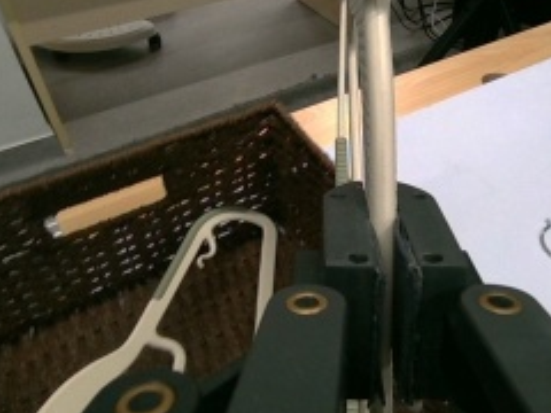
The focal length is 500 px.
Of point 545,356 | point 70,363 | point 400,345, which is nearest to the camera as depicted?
point 545,356

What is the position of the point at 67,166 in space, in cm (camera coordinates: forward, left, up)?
(145.5, 57.8, 11.4)

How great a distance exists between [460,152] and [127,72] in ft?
5.071

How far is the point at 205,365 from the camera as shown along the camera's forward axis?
34.5cm

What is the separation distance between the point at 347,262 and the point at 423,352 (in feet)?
0.064

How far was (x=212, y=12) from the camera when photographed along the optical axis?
7.000 ft

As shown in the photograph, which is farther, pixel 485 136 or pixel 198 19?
pixel 198 19

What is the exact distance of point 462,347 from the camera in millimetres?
70

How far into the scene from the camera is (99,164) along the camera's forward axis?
328 millimetres

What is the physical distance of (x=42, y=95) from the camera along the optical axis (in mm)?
1397

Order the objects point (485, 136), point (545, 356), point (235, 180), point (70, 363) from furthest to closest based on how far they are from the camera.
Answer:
point (485, 136) > point (235, 180) > point (70, 363) > point (545, 356)

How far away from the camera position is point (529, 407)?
0.051m

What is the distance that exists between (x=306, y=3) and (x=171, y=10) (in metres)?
0.905

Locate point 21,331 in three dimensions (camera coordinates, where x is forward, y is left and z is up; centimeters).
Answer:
(37.0, 17.7, -8.8)

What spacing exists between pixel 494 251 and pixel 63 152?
4.456 feet

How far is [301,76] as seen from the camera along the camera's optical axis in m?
1.746

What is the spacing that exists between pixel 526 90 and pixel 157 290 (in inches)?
19.12

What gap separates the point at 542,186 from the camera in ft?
1.507

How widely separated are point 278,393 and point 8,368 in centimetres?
35.9

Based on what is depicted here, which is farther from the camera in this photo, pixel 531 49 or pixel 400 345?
pixel 531 49

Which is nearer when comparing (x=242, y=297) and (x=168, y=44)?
(x=242, y=297)

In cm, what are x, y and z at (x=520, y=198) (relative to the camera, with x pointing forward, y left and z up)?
(45.1, -23.2, 0.8)

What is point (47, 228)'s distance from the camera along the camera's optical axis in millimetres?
337
